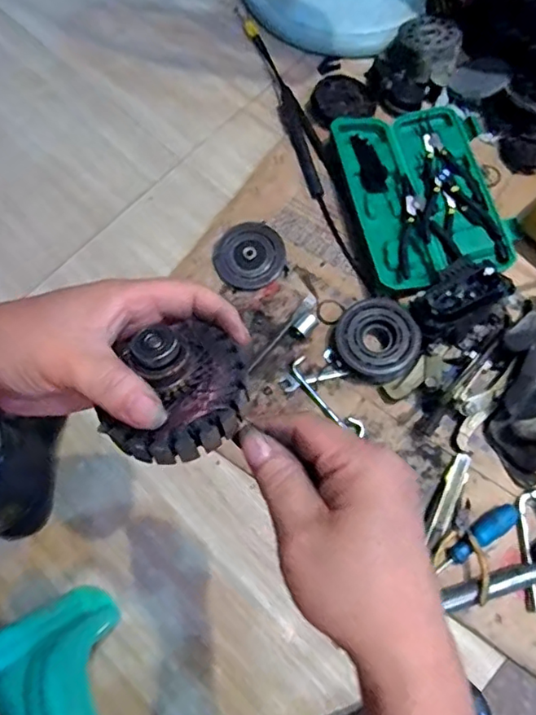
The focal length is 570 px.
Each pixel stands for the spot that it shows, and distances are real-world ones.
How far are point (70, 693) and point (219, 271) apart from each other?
553 mm

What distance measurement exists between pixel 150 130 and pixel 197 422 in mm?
810

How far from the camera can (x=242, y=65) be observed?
999 millimetres

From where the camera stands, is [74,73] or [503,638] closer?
[503,638]

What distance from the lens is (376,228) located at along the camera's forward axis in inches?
32.78

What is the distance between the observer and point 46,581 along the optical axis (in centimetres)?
72.3

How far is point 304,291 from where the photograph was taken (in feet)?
2.697

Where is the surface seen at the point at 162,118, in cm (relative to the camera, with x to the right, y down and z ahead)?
(-17.9, -40.5, 95.7)

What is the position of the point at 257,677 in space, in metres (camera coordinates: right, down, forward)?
(-0.012, 0.390, 0.690)

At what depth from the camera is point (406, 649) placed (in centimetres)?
22.5

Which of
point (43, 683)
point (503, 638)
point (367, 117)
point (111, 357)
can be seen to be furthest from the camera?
point (367, 117)

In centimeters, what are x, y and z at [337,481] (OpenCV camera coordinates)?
(3.1, 5.5, 25.0)

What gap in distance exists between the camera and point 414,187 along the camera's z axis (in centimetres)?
85.4

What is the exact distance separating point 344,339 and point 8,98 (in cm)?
72.6

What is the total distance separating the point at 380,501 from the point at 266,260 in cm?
63.4

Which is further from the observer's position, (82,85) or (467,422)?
(82,85)

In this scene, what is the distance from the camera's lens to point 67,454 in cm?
76.5

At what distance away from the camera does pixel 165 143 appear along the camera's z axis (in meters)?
0.944

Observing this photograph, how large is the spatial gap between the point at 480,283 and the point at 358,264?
6.97 inches

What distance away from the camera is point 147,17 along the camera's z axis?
41.14 inches

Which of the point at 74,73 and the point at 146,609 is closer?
the point at 146,609

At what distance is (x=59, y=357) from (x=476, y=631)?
64.5 centimetres

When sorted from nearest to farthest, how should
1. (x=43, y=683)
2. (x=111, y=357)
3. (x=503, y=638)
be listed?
1. (x=111, y=357)
2. (x=43, y=683)
3. (x=503, y=638)
